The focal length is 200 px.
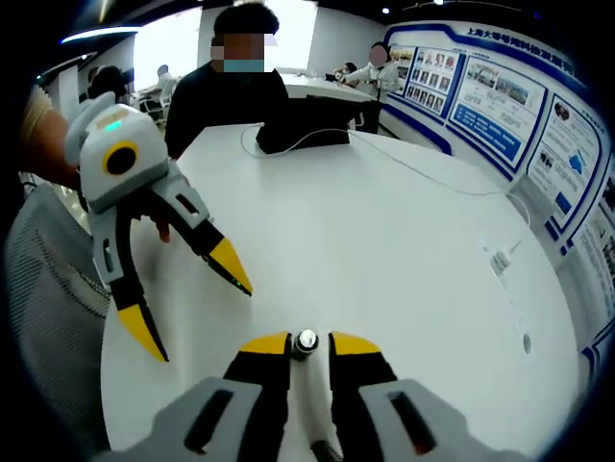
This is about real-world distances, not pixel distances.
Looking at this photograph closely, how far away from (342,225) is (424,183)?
283mm

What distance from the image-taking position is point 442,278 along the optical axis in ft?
0.756

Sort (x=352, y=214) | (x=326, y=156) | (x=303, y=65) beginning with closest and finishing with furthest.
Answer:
(x=352, y=214) → (x=326, y=156) → (x=303, y=65)

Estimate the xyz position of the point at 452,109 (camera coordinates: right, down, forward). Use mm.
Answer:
(1803, -1640, 1724)

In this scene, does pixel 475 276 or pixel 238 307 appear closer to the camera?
pixel 238 307

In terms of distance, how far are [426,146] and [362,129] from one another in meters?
1.136

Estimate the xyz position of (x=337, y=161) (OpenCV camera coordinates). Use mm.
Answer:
(55, -158, 396)

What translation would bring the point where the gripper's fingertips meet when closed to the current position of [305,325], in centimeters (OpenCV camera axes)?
(-0.9, 1.9, 4.7)

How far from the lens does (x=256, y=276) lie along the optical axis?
200mm

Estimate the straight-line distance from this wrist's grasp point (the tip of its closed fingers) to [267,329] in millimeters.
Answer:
61

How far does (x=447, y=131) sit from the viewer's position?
1.930 metres

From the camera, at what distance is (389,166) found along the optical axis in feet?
1.402

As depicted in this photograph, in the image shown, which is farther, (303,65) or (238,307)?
(303,65)

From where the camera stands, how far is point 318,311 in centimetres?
18.4

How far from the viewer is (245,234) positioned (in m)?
0.234

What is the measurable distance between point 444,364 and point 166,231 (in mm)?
327

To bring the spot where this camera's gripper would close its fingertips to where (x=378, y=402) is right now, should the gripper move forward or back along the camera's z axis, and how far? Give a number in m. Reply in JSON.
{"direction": "back", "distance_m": 0.082}

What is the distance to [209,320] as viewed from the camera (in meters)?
0.159

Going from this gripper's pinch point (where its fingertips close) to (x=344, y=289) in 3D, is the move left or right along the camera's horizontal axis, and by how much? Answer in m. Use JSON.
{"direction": "right", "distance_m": 0.031}

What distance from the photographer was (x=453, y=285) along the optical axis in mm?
225

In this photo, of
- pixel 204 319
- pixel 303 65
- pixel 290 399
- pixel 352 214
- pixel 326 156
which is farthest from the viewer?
pixel 303 65

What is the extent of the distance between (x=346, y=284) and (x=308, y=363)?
0.300 feet

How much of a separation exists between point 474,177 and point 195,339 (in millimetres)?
910

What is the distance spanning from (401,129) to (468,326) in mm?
3620

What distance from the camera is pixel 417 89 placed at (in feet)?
7.313

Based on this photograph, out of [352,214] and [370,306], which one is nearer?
[370,306]

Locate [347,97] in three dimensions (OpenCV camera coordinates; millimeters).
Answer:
(347, -1336, 1583)
